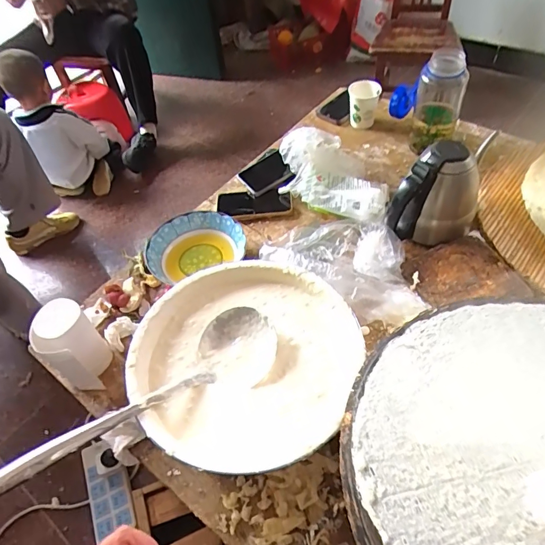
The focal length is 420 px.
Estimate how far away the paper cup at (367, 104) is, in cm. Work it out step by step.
Edge pixels: (364, 79), (364, 129)
Actual size: about 11.3 cm
Apparent size = 129 - 79 = 50 px
Depth = focal length * actual size / apparent size = 420 * 11.3 / 50 = 94.9 cm
